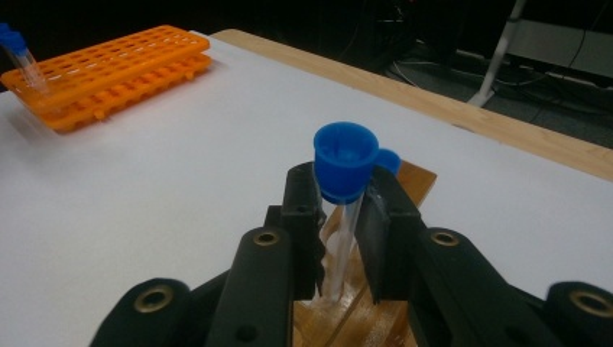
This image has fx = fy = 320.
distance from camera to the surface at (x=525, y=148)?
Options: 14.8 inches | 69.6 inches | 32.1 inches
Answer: 14.8 inches
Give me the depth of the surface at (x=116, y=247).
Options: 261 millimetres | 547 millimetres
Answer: 261 millimetres
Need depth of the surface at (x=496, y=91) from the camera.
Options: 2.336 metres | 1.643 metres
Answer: 1.643 metres
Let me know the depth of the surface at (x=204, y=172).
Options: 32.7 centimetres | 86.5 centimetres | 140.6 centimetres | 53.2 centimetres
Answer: 32.7 centimetres
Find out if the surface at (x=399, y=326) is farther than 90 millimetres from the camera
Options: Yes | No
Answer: Yes
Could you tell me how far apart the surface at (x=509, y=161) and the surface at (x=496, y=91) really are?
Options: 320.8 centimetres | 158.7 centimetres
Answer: 158.7 centimetres
